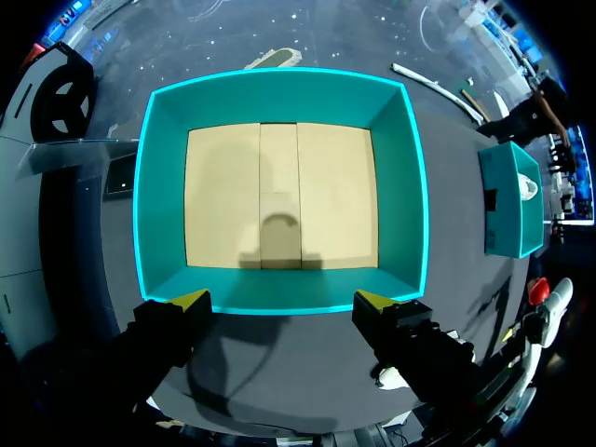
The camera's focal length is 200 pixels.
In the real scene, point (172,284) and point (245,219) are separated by 6.4 inches, point to point.
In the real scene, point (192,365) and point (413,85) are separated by 35.3 inches, point to point.
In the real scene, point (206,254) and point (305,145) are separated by 10.3 inches, point to point.
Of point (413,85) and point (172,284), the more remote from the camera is point (413,85).
